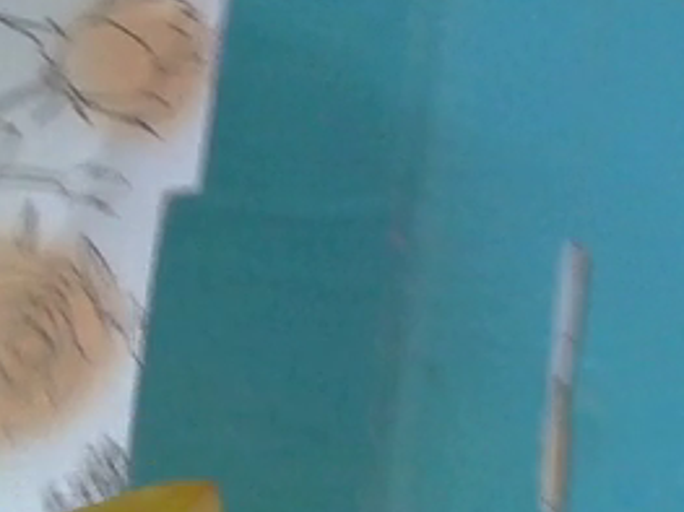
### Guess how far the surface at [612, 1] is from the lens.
0.157m or so.

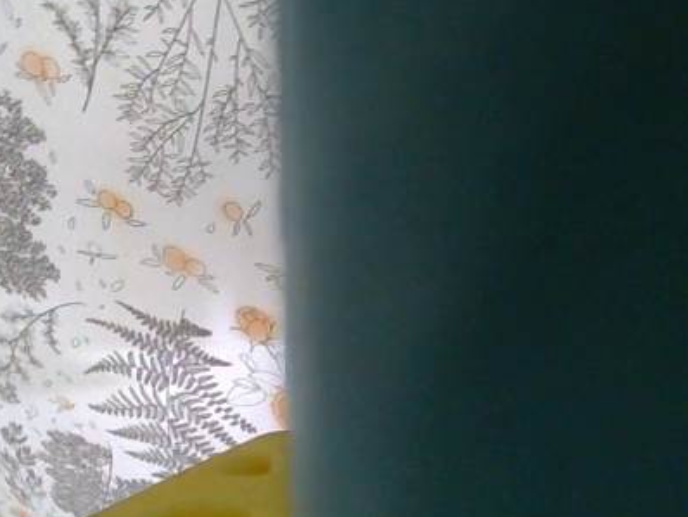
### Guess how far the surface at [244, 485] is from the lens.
0.075m or so.

